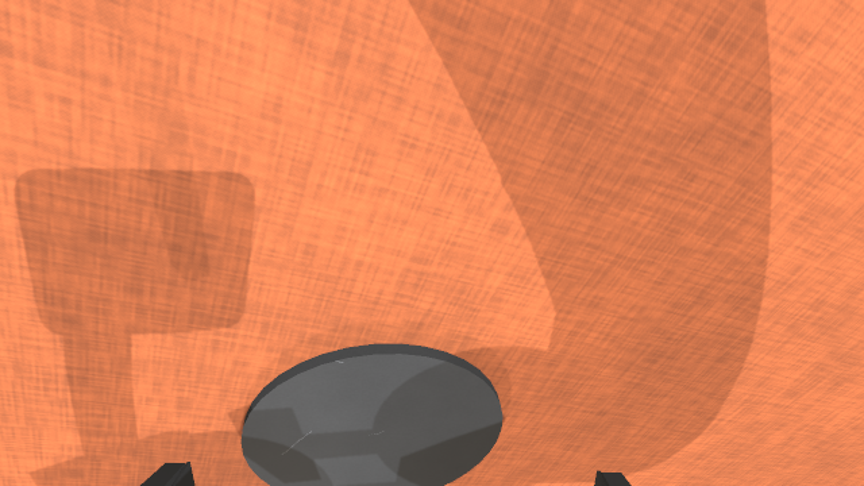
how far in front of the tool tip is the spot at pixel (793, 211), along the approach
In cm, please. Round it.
Roughly 3 cm.

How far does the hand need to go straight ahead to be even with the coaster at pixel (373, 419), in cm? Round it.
Roughly 3 cm.

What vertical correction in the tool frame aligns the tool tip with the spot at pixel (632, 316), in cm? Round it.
3 cm up.

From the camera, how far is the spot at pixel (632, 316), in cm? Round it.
Roughly 14 cm.

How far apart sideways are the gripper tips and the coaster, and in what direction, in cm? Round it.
1 cm left.

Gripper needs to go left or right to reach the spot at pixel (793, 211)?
Right.

